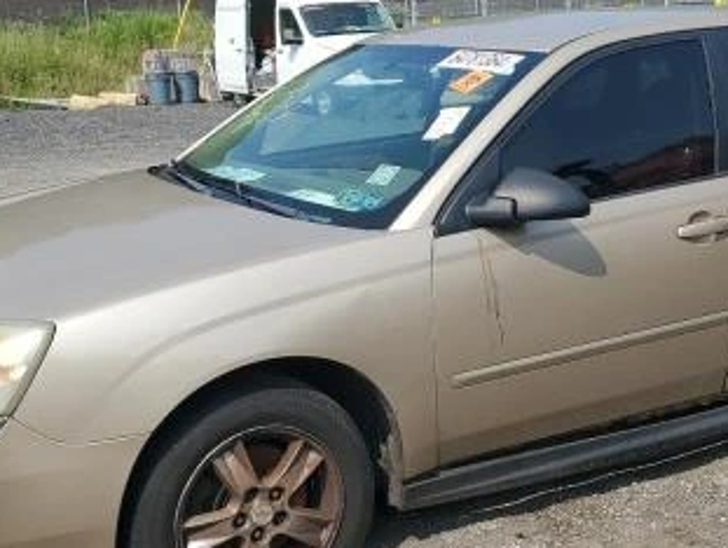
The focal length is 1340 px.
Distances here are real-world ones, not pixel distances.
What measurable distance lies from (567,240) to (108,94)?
69.1 ft

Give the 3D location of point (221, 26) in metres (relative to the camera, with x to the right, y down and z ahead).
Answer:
(-2.51, -4.34, 23.79)

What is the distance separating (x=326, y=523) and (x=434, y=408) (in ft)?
1.50

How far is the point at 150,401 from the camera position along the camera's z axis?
3473mm

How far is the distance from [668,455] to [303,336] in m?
1.60

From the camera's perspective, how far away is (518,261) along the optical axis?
4.04 meters

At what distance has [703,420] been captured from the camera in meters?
4.59

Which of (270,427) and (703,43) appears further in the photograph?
(703,43)

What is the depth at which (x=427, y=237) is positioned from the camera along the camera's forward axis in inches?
155

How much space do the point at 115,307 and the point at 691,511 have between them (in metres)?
2.10

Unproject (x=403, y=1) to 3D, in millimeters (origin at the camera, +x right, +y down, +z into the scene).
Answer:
(1226, -8353, 41259)

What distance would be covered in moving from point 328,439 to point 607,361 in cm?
102

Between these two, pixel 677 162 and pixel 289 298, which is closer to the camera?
pixel 289 298

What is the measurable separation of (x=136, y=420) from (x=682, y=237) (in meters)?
1.94

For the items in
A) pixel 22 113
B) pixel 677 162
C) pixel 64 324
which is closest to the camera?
pixel 64 324

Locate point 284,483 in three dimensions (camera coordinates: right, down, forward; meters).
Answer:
(-0.22, 0.58, 3.74)

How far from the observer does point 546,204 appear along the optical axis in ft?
12.9

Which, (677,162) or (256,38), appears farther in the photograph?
(256,38)

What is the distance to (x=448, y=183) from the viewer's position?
13.2 ft

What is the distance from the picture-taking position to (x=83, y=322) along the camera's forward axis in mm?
3464

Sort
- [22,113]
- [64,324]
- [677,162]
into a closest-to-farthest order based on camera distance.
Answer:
[64,324]
[677,162]
[22,113]

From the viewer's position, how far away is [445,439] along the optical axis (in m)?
3.99

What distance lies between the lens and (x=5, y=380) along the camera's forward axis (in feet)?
11.1
